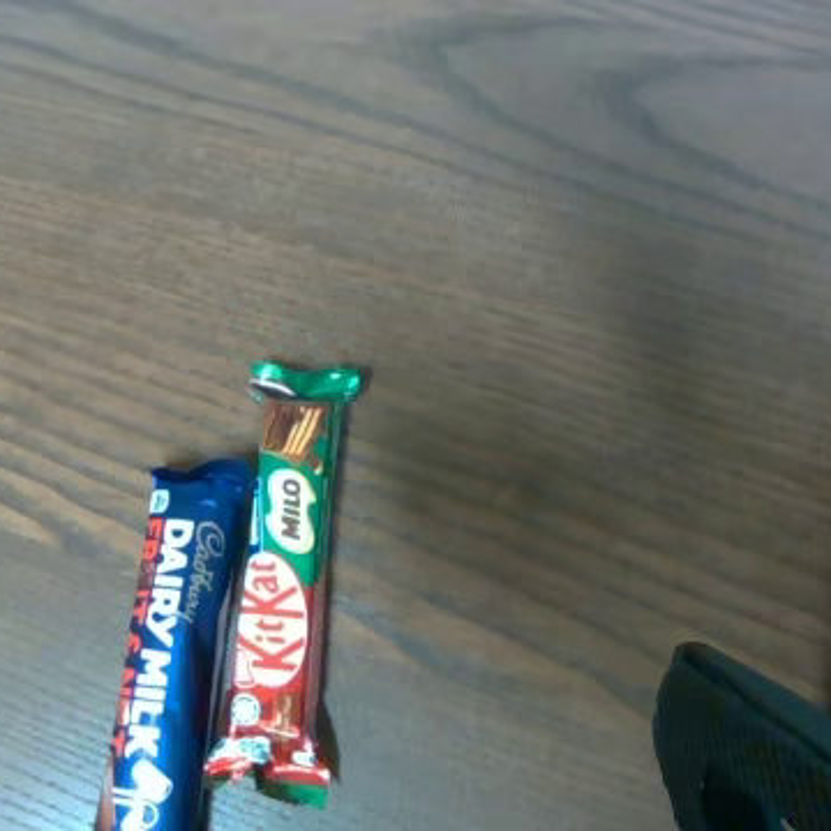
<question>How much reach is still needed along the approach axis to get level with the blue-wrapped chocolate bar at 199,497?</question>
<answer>14.3 cm</answer>
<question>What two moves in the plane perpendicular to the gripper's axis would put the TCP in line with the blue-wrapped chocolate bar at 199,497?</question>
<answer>3.5 cm left / 6.2 cm down</answer>
